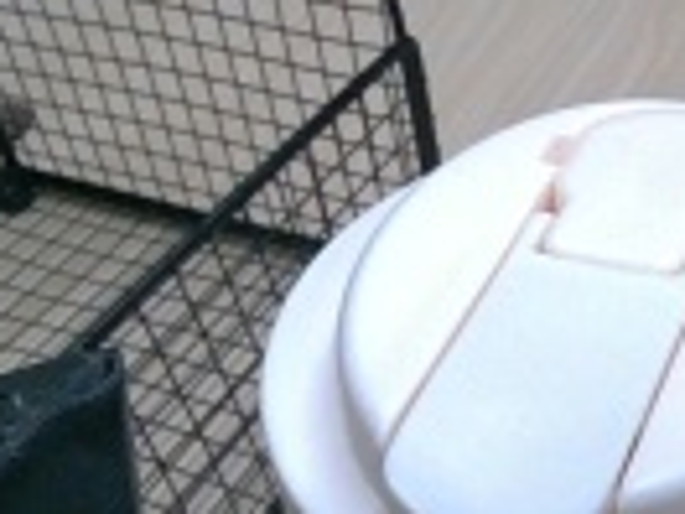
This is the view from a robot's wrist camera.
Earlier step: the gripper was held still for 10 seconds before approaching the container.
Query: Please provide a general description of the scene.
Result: A round, pale lid with a raised central strip occupies the right side of the view, next to a black grid-patterned container. Both are in front of a light surface with a wood-like grain. A dark object is partly visible in the lower left corner.
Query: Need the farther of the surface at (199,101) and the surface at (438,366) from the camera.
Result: The surface at (199,101)
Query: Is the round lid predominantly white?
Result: Yes, it is.
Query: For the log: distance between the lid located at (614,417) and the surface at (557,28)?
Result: 43.4 cm
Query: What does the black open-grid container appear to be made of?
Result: It appears to be made of metal wire.
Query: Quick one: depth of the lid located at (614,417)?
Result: 11.0 cm
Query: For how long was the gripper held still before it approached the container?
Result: 10 seconds
